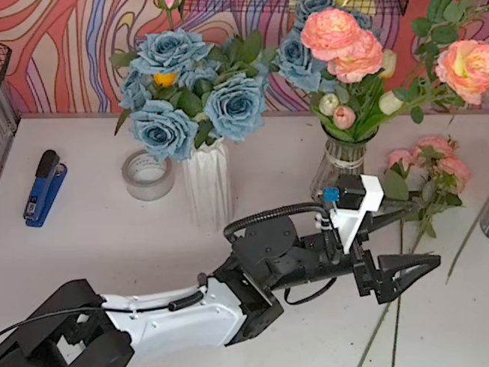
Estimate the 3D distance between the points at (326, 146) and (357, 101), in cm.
16.3
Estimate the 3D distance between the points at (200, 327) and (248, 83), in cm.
33.2
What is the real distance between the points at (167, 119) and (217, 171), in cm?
22.1
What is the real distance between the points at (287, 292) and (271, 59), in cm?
34.0
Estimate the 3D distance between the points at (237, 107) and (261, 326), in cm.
28.0
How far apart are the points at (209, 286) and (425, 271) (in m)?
0.249
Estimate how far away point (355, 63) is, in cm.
75.0
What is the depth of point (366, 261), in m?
0.620
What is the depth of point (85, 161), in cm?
113.2
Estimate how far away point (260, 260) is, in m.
0.590
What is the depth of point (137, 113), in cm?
72.4
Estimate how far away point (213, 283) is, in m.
0.635
